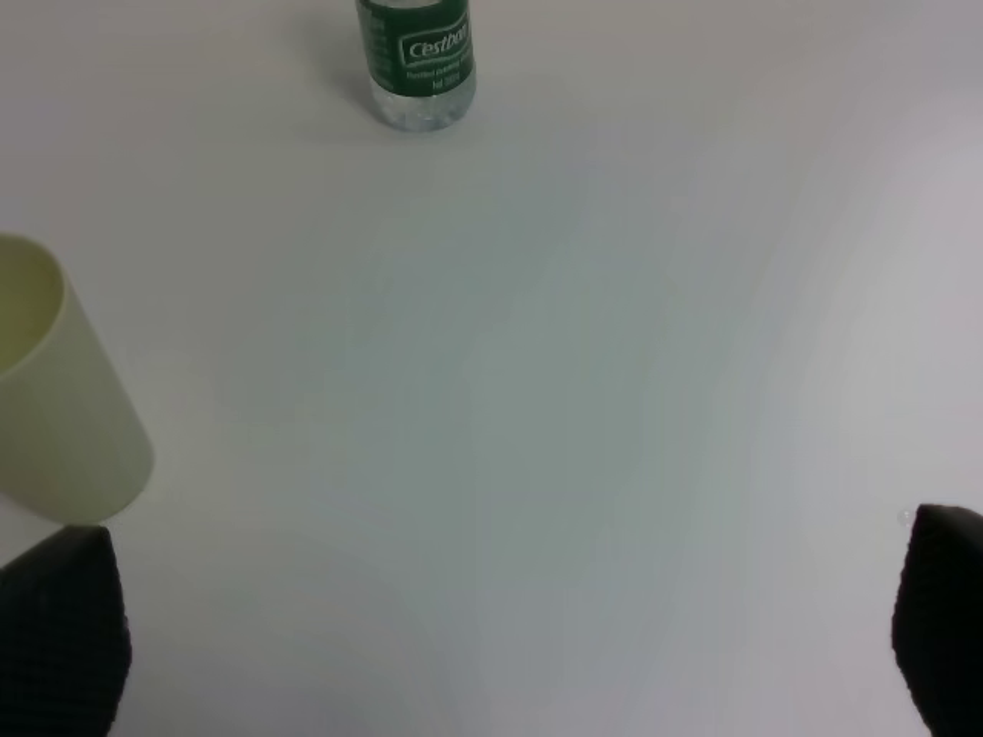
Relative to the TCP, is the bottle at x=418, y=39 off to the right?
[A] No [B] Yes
[A] No
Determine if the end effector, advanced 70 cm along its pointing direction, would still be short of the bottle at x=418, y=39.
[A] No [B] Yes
[A] No
